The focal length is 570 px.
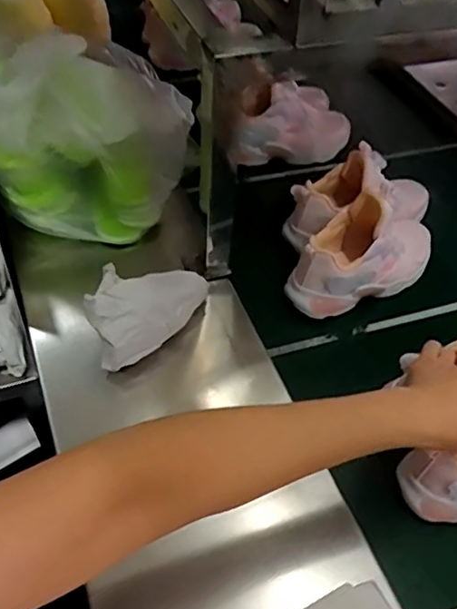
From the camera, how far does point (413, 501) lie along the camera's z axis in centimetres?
50.9

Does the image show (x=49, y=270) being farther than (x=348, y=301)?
Yes

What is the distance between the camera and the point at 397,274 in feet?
2.335

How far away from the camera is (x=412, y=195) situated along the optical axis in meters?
0.804

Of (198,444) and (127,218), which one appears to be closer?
(198,444)

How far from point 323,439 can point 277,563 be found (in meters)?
0.267

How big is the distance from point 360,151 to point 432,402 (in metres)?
0.388

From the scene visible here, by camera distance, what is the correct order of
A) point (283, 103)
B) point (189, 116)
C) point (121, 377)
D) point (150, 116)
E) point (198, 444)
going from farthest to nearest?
1. point (283, 103)
2. point (189, 116)
3. point (150, 116)
4. point (121, 377)
5. point (198, 444)

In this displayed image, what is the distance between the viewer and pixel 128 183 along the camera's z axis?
0.711 metres

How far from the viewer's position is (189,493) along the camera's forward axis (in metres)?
0.337

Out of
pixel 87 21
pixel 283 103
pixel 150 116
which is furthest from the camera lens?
pixel 87 21

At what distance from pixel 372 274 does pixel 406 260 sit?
6.2 cm

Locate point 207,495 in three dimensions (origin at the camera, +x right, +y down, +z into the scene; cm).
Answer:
(-1.3, 12.0, 34.5)

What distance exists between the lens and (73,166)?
688 millimetres

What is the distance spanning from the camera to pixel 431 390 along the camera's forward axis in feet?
1.446

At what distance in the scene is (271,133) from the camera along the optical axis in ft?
2.838

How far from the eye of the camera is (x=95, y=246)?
0.741 meters

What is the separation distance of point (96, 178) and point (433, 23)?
391mm

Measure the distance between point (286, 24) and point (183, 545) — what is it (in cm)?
49.5

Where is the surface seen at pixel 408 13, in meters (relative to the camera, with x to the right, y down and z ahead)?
(0.161, -0.259, 0.549)

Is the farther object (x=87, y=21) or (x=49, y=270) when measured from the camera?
(x=87, y=21)

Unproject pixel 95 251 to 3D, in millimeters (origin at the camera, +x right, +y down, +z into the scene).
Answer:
(-171, -66, 739)

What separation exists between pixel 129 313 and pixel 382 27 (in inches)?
13.72
